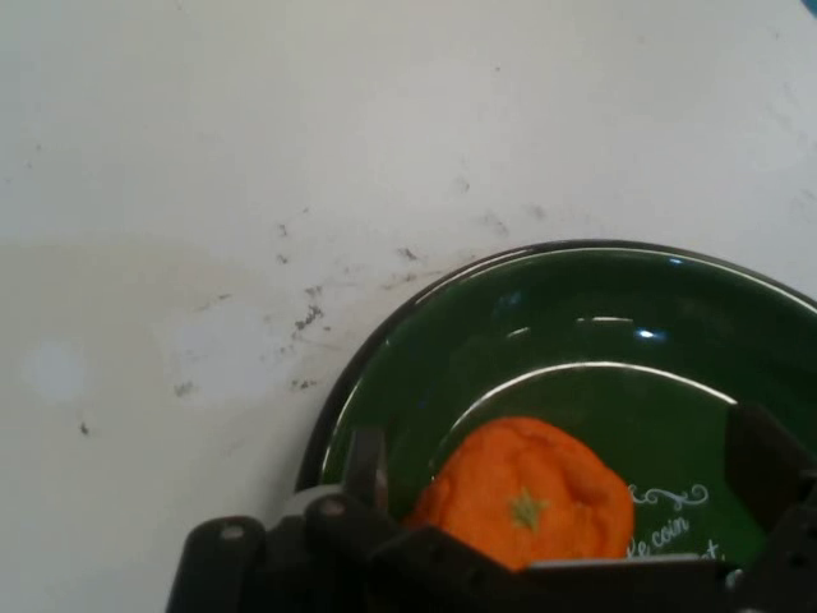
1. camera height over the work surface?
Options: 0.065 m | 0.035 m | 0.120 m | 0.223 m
0.223 m
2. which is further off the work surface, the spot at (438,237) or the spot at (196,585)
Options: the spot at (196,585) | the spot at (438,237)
the spot at (196,585)
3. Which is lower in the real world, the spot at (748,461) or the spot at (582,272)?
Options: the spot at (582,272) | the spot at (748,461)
the spot at (582,272)
